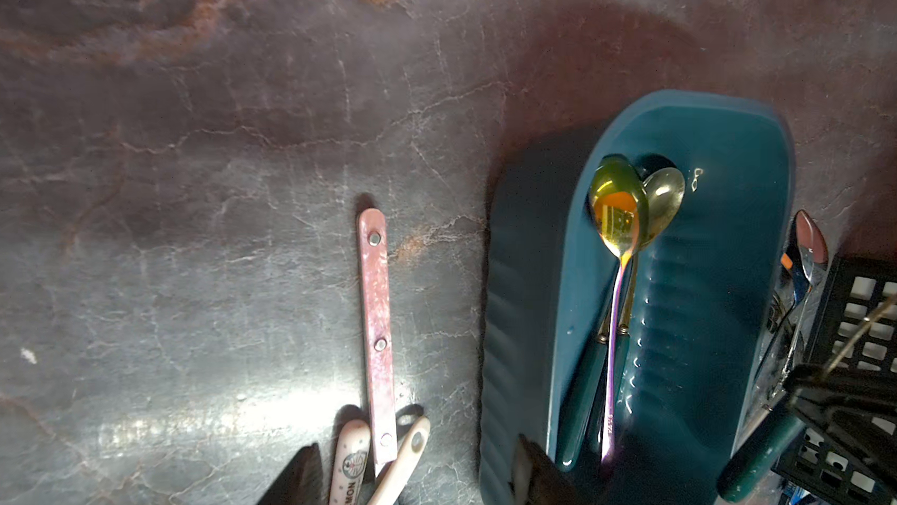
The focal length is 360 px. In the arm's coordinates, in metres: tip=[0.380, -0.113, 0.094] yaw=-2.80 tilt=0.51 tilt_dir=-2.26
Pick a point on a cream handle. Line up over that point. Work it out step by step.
Cream handle: at (399, 470)
Where the gripper would land: (344, 341)
Offset right in the picture ≈ 0.021 m
Offset up in the picture ≈ -0.063 m
Picture right, in the arm's axes = (cos(yaw), sin(yaw)) = (cos(-2.80), sin(-2.80)) = (-0.942, -0.335)
Picture up, in the arm's axes = (-sin(yaw), cos(yaw)) = (0.335, -0.942)
Move = offset right × picture right + offset up × picture up = 0.021 × (-0.942, -0.335) + (-0.063) × (0.335, -0.942) = (-0.041, 0.052) m
Goal = tip + move = (0.380, -0.113) + (-0.041, 0.052) = (0.339, -0.061) m
Distance to move = √((-0.041)² + 0.052²) = 0.066 m
Lined up before the move (within 0.02 m)? 0.066 ≥ 0.02, so no
